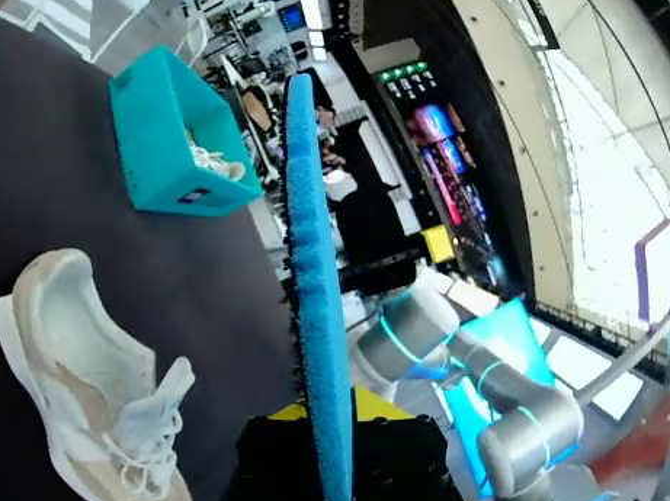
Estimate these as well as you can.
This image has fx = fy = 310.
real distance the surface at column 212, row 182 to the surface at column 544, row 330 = 4741 mm
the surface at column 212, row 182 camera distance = 510 mm
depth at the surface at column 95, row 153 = 359 mm
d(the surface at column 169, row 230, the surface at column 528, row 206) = 6052 mm
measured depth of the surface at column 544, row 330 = 3667 mm
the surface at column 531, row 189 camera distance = 4839 mm
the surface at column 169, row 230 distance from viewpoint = 520 mm
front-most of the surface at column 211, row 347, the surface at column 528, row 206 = the surface at column 211, row 347
